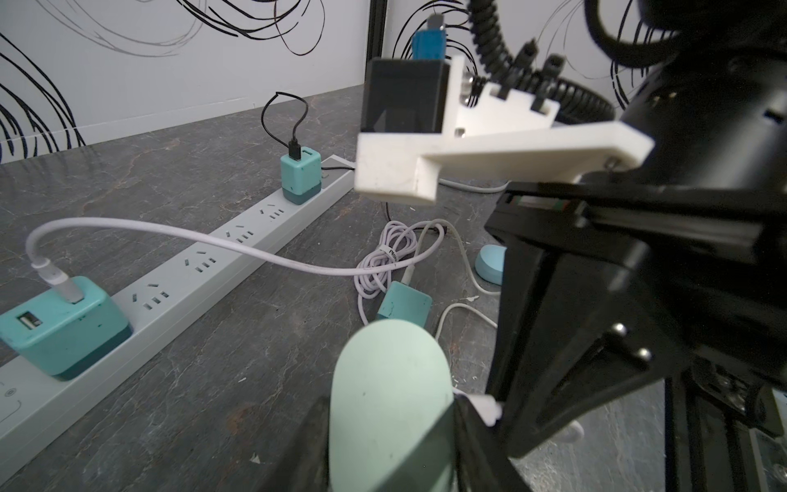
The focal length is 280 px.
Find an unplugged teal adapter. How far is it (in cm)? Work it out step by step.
Pixel: (406, 304)
Edge pixels: (384, 299), (428, 313)
Size in the image = sqrt((428 - 384)^2 + (313 - 299)^2) = 46 px
Physical size ≈ 4.0 cm
Distance from the camera = focal length * physical size / size in the image = 280 * 4.0 / 46 = 24.3 cm
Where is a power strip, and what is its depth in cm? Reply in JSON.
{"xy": [162, 303], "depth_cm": 21.1}
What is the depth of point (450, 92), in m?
0.10
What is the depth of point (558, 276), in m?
0.11
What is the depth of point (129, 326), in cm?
18.8
